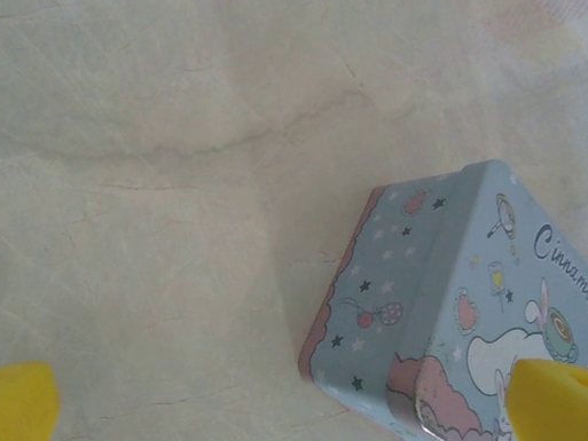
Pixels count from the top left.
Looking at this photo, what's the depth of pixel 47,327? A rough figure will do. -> ~6 inches
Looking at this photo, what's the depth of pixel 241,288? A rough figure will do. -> ~8 inches
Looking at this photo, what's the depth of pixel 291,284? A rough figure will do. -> ~9 inches
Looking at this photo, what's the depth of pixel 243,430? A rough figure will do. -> ~8 inches
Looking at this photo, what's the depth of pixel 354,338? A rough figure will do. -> ~8 inches
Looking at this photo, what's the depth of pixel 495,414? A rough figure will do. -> ~8 inches
